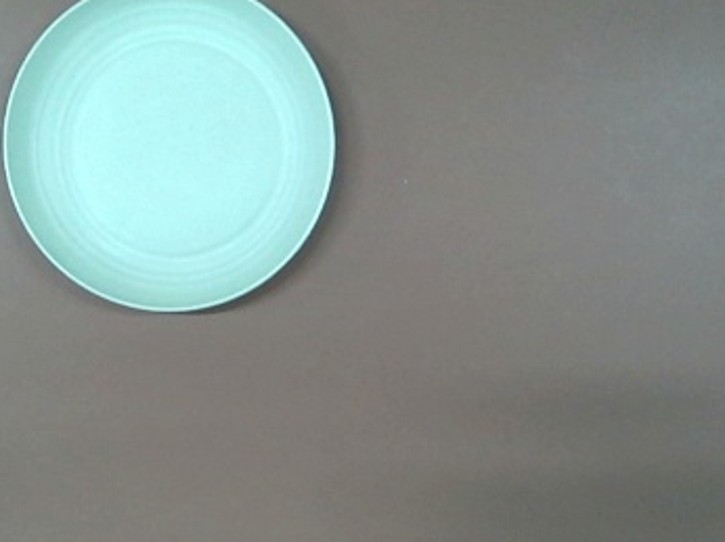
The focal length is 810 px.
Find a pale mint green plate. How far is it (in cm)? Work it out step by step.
Pixel: (168, 122)
Edges: (5, 144), (334, 144)
Size in the image = 334 - 5 = 329 px
Actual size ≈ 23.0 cm
Depth = focal length · actual size / size in the image = 810 · 23.0 / 329 = 56.6 cm
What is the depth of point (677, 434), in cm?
57.3
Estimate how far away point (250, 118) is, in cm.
56.6
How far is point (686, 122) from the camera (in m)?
0.556
